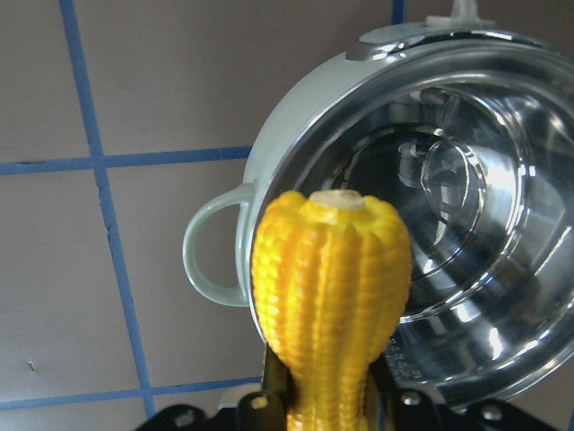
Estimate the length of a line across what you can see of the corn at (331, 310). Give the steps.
True size ≈ 4.7 cm
Edge pixels: (256, 310), (404, 310)
Size in pixels = 404 - 256 = 148 px
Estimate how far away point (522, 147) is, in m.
0.26
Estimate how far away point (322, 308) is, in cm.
11.8
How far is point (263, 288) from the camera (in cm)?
12.5
